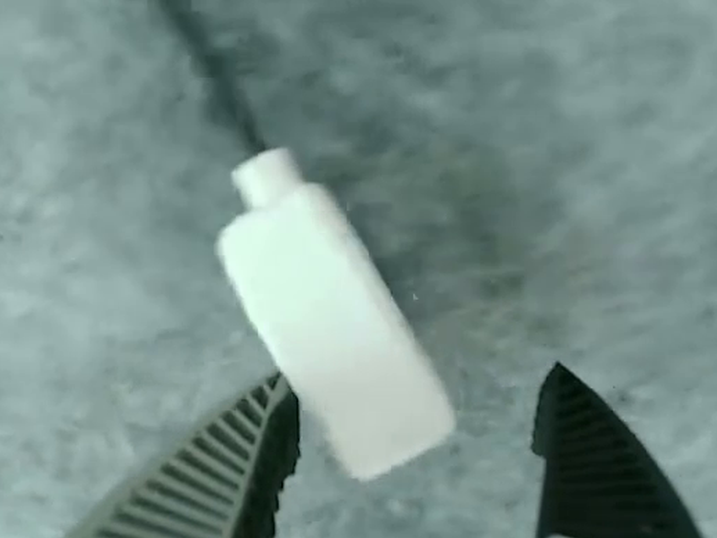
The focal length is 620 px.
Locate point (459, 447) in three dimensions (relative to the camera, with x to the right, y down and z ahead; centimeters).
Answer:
(2.4, 4.2, 14.7)

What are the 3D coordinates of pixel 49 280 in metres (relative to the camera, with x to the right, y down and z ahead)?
(-0.063, 0.002, 0.129)

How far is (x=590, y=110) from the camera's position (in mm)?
118

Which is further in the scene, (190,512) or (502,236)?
(502,236)

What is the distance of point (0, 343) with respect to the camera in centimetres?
13.5

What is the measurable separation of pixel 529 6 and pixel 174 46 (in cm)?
6.3

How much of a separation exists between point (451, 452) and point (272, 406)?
5.8 centimetres

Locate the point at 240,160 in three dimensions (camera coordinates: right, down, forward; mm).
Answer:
(-23, -21, 121)

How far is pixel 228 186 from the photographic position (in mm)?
123

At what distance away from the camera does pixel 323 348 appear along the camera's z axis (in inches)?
4.27

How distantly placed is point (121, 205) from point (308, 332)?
0.047m

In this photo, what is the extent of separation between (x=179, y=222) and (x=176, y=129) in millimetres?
18

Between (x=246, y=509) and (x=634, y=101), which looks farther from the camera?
(x=634, y=101)

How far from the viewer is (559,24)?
0.369 feet

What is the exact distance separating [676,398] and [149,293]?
11.9 centimetres

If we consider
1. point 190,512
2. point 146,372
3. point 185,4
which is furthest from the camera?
point 146,372

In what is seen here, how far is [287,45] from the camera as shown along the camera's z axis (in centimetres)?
11.3

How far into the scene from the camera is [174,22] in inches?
4.39

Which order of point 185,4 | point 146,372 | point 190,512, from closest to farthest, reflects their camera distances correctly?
point 190,512 → point 185,4 → point 146,372

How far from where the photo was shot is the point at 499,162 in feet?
0.399

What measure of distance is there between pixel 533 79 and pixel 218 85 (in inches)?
2.28

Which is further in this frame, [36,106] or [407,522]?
[407,522]

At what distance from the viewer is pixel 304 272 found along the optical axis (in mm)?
105
